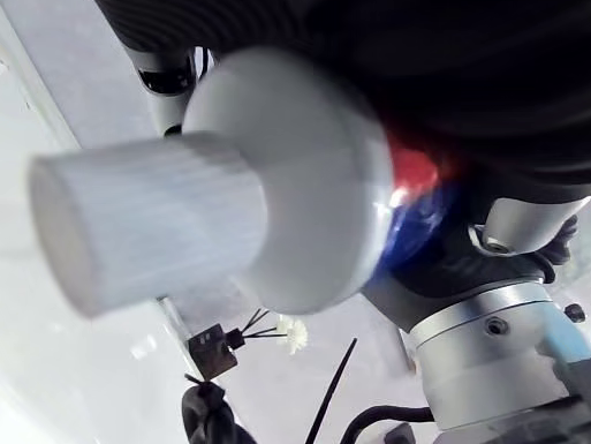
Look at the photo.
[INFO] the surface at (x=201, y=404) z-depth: 14.4 cm
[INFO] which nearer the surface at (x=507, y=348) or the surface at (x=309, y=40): The surface at (x=309, y=40)
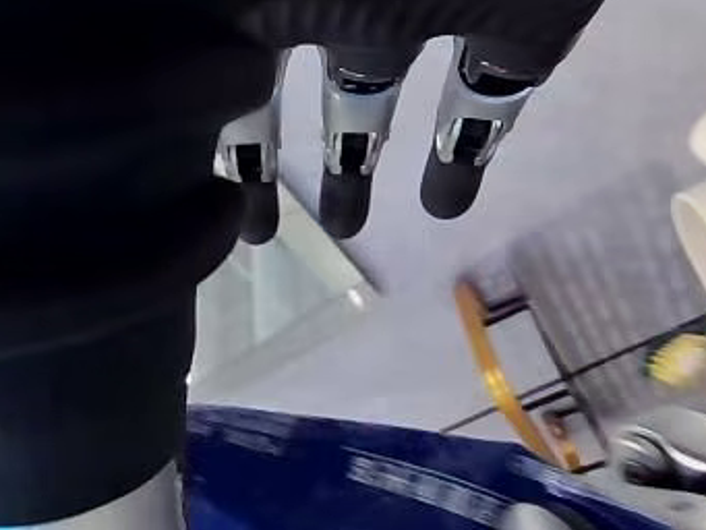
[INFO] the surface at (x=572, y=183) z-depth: 50.0 cm
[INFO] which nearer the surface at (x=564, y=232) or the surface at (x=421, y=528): The surface at (x=421, y=528)
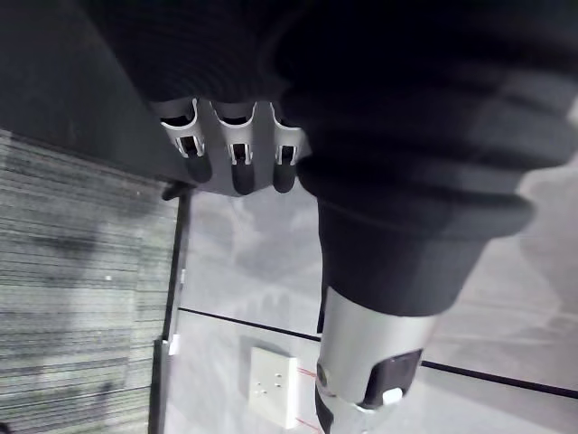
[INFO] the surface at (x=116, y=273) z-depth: 55.9 cm
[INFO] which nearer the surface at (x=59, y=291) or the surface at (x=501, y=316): The surface at (x=501, y=316)
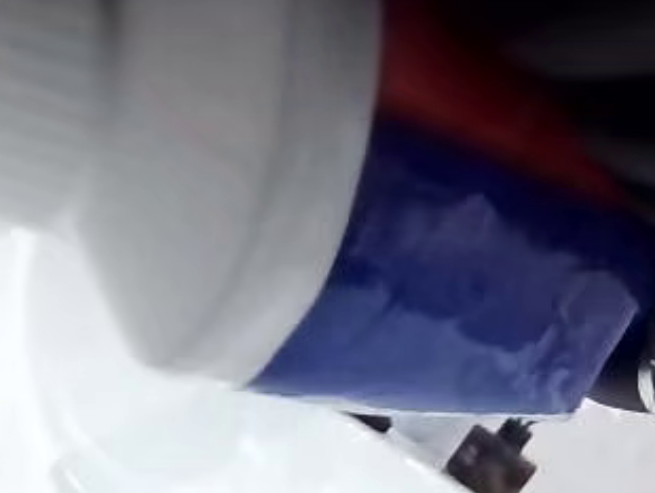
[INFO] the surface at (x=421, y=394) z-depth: 7.5 cm
